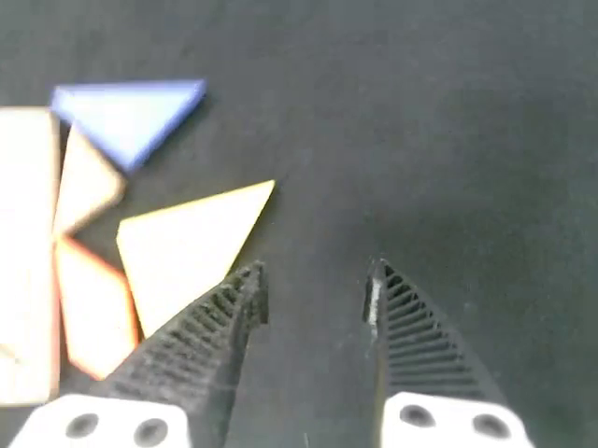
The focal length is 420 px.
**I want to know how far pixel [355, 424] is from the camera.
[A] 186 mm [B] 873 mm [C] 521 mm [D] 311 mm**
A

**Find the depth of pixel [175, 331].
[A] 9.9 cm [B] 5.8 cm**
A

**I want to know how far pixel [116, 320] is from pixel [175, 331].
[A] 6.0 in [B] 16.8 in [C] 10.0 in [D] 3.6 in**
D

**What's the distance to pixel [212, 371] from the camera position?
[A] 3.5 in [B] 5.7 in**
A

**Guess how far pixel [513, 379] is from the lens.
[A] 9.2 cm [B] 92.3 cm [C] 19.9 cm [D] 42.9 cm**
C

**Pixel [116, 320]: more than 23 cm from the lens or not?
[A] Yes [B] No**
B

